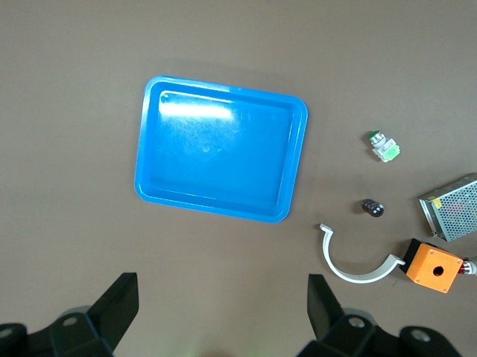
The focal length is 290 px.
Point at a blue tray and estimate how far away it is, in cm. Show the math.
Position in the image: (219, 150)
Opposite edges: (139, 135), (298, 162)
Size in pixels = sqrt((298 - 139)^2 + (162 - 135)^2) = 161 px
Actual size ≈ 33.3 cm
Depth = focal length * actual size / size in pixels = 290 * 33.3 / 161 = 60.0 cm
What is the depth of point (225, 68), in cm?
59.5
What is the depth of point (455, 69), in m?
0.575
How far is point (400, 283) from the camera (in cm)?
65.0
